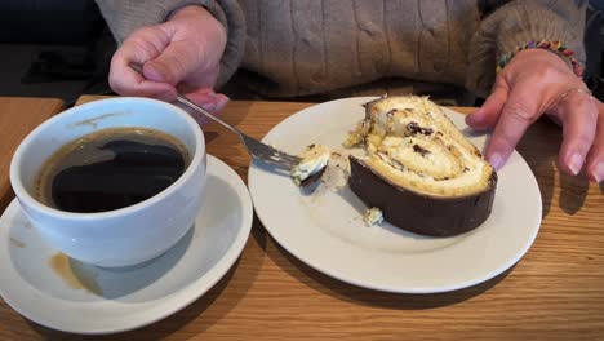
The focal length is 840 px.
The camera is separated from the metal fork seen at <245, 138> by 56.1 cm.
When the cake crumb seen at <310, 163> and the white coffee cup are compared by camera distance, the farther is the cake crumb.
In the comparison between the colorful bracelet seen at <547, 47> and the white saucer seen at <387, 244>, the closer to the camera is the white saucer.
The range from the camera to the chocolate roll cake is 52.5 cm.
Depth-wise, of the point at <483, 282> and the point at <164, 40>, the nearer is the point at <483, 282>.
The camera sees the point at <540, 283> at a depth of 49.3 cm.
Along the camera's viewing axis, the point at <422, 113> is 56.5 cm out.
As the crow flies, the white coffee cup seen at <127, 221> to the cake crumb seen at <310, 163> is 14.7 cm.
